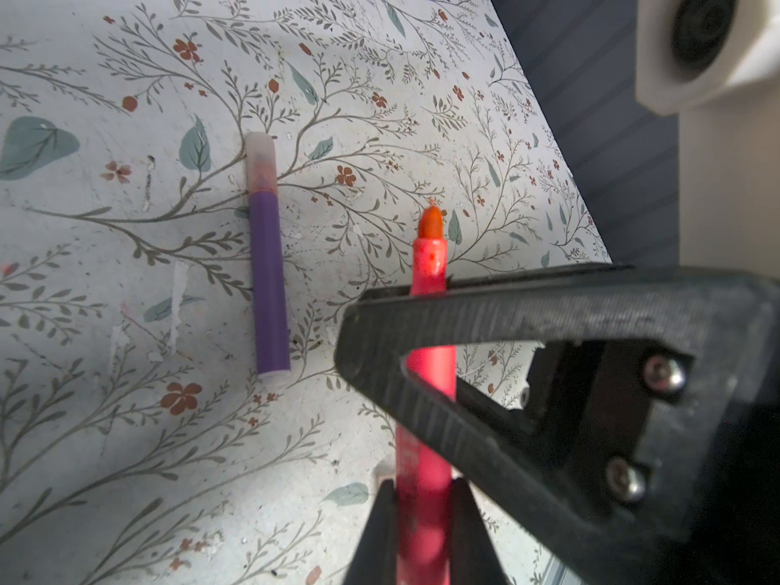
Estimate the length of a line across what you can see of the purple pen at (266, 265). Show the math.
True size ≈ 13.0 cm
Edge pixels: (256, 133), (274, 371)
Size in the image = √((274 − 256)² + (371 − 133)²) = 239 px
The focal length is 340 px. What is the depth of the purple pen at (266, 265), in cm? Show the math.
Depth = focal length × true size ÷ size in the image = 340 × 13.0 ÷ 239 = 18.5 cm
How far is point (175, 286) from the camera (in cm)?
15.9
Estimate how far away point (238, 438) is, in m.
0.159
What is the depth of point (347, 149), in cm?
25.1
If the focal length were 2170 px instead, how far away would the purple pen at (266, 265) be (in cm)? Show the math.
Depth = focal length × true size ÷ size in the image = 2170 × 13.0 ÷ 239 = 118.0 cm
